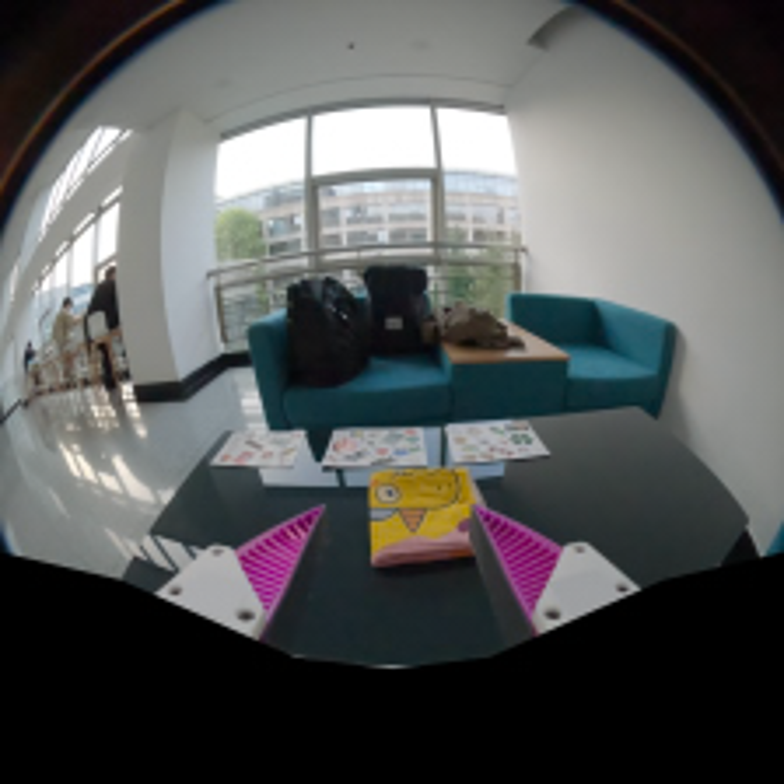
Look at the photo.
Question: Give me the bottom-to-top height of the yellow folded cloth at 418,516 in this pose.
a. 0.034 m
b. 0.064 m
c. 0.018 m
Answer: a

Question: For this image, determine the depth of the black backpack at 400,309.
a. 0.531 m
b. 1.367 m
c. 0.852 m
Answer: b

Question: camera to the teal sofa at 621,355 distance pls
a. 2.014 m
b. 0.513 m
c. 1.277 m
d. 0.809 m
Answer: c

